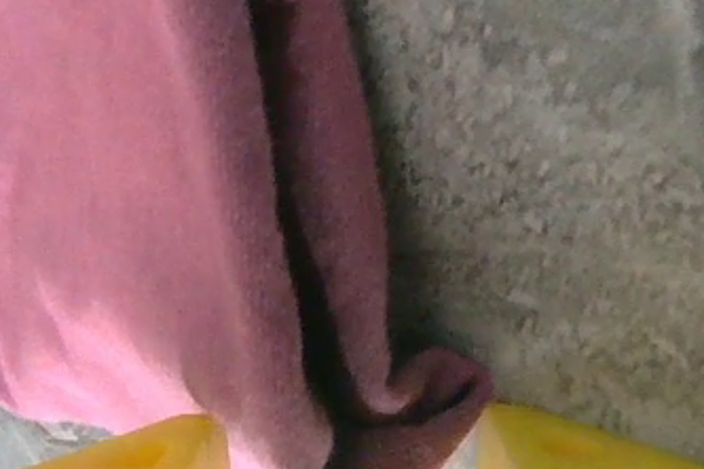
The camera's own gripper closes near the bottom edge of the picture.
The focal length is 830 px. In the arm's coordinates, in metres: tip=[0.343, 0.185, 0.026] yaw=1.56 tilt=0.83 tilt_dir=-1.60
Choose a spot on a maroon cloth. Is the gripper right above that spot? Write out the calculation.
Maroon cloth: pixel (34, 30)
Going straight down, the gripper lands at: (354, 448)
Error right in the image ≈ -0.065 m
Error up in the image ≈ 0.036 m
Image right, in the arm's axes = (cos(yaw), sin(yaw)) = (cos(1.56), sin(1.56)) = (0.011, 1.000)
Image up, in the arm's axes = (-sin(yaw), cos(yaw)) = (-1.000, 0.011)
Move = error right * image right + error up * image up = -0.065 * (0.011, 1.000) + 0.036 * (-1.000, 0.011) = (-0.037, -0.065) m
Target = tip + move = (0.343, 0.185) + (-0.037, -0.065) = (0.306, 0.120) m
Distance to move = sqrt((-0.037)^2 + (-0.065)^2) = 0.075 m
Lined up (within 0.02 m)? 0.075 >= 0.02, so no
